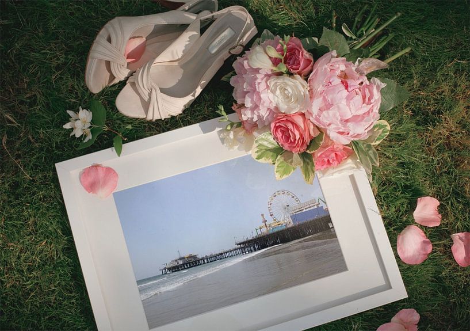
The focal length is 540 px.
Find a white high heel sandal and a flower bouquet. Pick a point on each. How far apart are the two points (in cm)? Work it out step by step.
White high heel sandal: pixel (186, 65), depth ≈ 84.0 cm
Flower bouquet: pixel (310, 102), depth ≈ 69.7 cm
Offset in the image plane ≈ 18.8 cm
Depth offset = 84.0 − 69.7 = 14.3 cm
Straight-line distance = √(offset in the image plane² + depth offset²) = √(18.8² + 14.3²) = 23.6 cm
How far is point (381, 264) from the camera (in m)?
0.82
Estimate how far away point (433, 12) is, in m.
0.87
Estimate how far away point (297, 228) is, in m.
0.83
